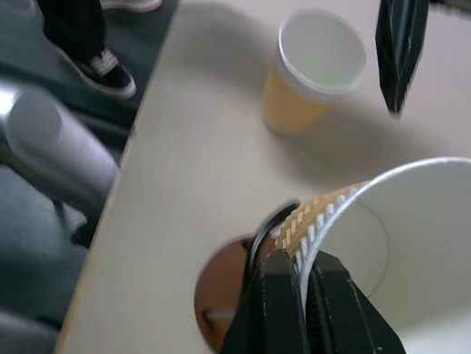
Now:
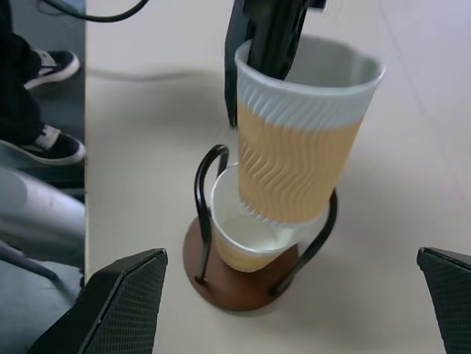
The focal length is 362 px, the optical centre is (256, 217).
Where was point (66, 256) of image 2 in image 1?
[75, 201]
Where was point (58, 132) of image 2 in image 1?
[115, 60]
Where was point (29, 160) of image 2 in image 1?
[78, 78]
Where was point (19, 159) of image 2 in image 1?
[68, 73]
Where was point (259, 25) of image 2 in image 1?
moved
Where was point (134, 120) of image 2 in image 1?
[200, 103]
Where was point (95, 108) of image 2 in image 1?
[163, 74]
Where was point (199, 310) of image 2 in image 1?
[192, 342]
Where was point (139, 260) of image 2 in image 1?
on the gripper
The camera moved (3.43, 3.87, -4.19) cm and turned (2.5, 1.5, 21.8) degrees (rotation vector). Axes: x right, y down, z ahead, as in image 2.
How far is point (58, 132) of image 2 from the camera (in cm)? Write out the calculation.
Match in image 1: (115, 60)
Lens distortion: small
Without the rotation = (115, 60) rotated by (-2.5, -1.5, -21.8) degrees = (61, 141)
Parallax in y = 141 − 132 = 9 px, too small to triangulate
Depth ≈ 109.5 cm
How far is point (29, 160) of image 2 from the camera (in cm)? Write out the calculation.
Match in image 1: (78, 78)
Lens distortion: small
Without the rotation = (78, 78) rotated by (-2.5, -1.5, -21.8) degrees = (32, 171)
Parallax in y = 171 − 160 = 11 px
Pixels from centre = 171 − 217 = -46 px
Depth = (focal length × move down − pixels from centre × move ahead) ÷ parallax = (362 × 3.87 − (-46) × (-4.19)) ÷ 11 = (1400.94 − 192.74) ÷ 11 = 1208.2 ÷ 11 = 109.8 cm
